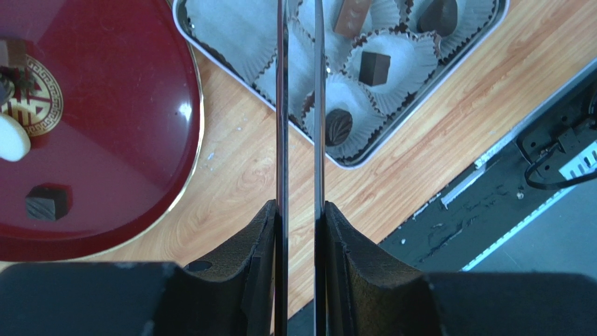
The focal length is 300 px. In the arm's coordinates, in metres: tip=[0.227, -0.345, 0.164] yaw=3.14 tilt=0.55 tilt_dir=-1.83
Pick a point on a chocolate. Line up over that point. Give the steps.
Chocolate: pixel (438, 20)
Going straight down, the gripper lands at: (278, 136)
Offset right in the picture ≈ 0.132 m
Offset up in the picture ≈ 0.102 m
Picture right, in the arm's axes = (cos(yaw), sin(yaw)) = (cos(3.14), sin(3.14)) = (-1.000, 0.002)
Picture up, in the arm's axes = (-sin(yaw), cos(yaw)) = (-0.002, -1.000)
Move = offset right × picture right + offset up × picture up = 0.132 × (-1.000, 0.002) + 0.102 × (-0.002, -1.000) = (-0.132, -0.102) m
Target = tip + move = (0.227, -0.345) + (-0.132, -0.102) = (0.095, -0.447) m
Length of the move = √((-0.132)² + (-0.102)²) = 0.167 m
Already lined up (within 0.02 m)? 0.167 ≥ 0.02, so no
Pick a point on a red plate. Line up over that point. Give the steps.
Red plate: pixel (108, 113)
Going straight down, the gripper lands at: (278, 136)
Offset right in the picture ≈ -0.146 m
Offset up in the picture ≈ 0.026 m
Picture right, in the arm's axes = (cos(yaw), sin(yaw)) = (cos(3.14), sin(3.14)) = (-1.000, 0.002)
Picture up, in the arm's axes = (-sin(yaw), cos(yaw)) = (-0.002, -1.000)
Move = offset right × picture right + offset up × picture up = -0.146 × (-1.000, 0.002) + 0.026 × (-0.002, -1.000) = (0.146, -0.026) m
Target = tip + move = (0.227, -0.345) + (0.146, -0.026) = (0.373, -0.371) m
Length of the move = √(0.146² + (-0.026)²) = 0.148 m
Already lined up (within 0.02 m)? 0.148 ≥ 0.02, so no
